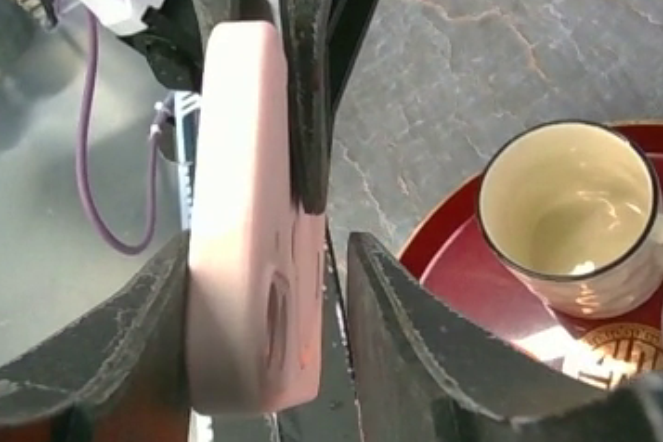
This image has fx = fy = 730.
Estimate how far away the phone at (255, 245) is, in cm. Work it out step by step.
Real size ≈ 7.4 cm
Edge pixels: (251, 412), (261, 20)
Size in pixels = √((261 − 251)² + (412 − 20)²) = 392 px
Depth = focal length × real size / size in pixels = 730 × 7.4 / 392 = 13.8 cm
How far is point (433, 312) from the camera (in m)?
0.10
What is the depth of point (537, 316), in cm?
43.2
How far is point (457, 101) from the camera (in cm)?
53.3
